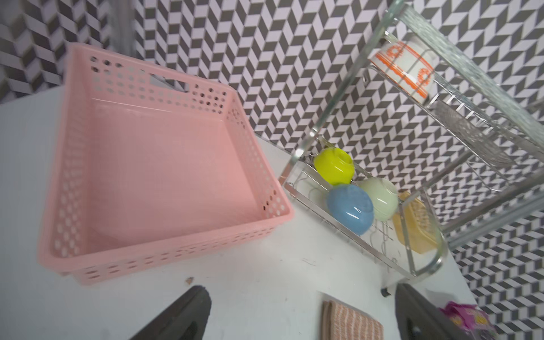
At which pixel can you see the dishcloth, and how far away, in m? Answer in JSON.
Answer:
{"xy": [350, 323], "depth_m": 0.327}

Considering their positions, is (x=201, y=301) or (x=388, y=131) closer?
(x=201, y=301)

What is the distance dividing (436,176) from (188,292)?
26.67 inches

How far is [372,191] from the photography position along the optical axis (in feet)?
1.554

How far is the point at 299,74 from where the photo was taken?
1.558 ft

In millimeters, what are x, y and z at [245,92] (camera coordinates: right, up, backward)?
(-96, 209, -503)

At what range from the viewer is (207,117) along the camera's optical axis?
18.89 inches

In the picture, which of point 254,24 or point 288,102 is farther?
point 288,102

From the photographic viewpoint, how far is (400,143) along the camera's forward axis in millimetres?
541

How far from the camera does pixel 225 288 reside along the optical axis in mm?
274

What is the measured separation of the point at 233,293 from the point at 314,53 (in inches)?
19.01

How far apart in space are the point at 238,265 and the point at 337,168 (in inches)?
11.88

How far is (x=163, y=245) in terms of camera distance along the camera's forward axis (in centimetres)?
20.3

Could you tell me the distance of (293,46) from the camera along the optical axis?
44.0 cm

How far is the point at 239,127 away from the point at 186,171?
0.497ft

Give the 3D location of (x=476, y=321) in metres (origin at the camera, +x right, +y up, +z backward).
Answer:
(0.432, -0.302, -0.420)

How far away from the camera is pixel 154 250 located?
195 mm

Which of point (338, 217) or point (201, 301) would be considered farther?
point (338, 217)
